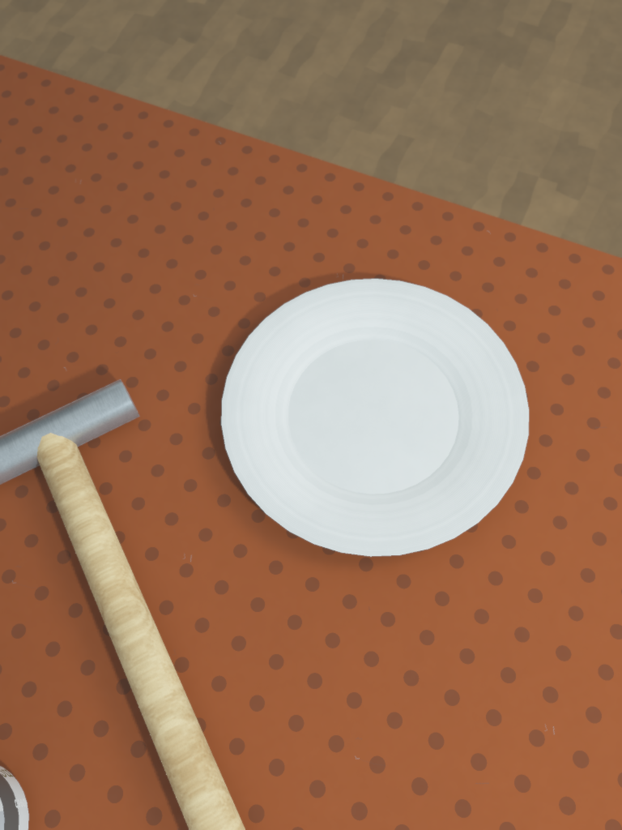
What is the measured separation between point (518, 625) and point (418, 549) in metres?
0.071

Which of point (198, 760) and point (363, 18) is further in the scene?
point (363, 18)

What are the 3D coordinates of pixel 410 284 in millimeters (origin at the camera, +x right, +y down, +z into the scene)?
(68, -89, 500)

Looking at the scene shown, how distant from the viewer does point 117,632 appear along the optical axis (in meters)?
0.400

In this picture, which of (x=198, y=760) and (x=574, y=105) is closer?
(x=198, y=760)

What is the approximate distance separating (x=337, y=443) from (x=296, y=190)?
21.3cm

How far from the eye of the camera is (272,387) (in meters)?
0.478

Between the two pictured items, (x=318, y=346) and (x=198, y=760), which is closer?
(x=198, y=760)

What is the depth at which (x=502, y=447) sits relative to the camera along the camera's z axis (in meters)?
0.449

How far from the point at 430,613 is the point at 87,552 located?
200 mm

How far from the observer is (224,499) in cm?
45.6

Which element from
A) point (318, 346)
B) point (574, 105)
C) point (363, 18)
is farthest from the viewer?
point (363, 18)

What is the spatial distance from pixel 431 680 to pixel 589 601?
10.3 cm

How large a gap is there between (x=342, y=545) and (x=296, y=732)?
10.4cm

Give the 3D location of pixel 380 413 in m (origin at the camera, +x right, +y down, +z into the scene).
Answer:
(0.045, -0.001, 0.472)

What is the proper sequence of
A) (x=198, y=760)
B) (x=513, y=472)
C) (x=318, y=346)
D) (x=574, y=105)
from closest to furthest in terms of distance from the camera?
(x=198, y=760), (x=513, y=472), (x=318, y=346), (x=574, y=105)

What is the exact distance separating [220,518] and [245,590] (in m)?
0.047

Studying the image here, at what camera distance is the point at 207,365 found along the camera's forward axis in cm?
49.7

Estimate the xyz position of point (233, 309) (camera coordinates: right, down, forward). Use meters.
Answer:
(-0.054, -0.074, 0.515)

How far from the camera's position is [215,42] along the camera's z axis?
179.9cm

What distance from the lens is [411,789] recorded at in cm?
38.4

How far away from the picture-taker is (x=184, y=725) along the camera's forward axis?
1.245 ft

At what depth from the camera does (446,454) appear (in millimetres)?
459
